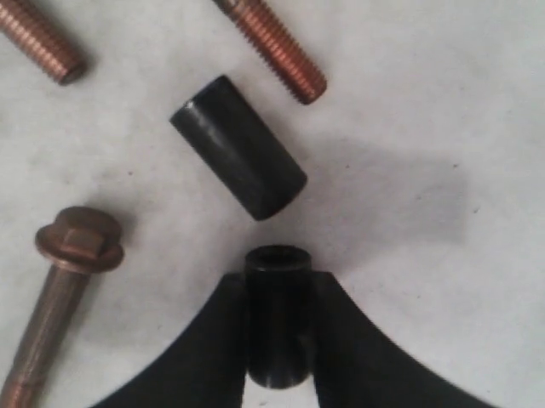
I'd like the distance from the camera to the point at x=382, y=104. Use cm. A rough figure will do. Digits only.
12

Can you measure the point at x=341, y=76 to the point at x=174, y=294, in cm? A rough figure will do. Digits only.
8

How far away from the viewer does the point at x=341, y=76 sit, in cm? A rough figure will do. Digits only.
12

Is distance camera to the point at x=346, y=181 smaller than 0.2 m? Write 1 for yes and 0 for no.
1

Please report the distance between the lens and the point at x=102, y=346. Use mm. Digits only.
122

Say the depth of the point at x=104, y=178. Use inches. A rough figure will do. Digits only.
4

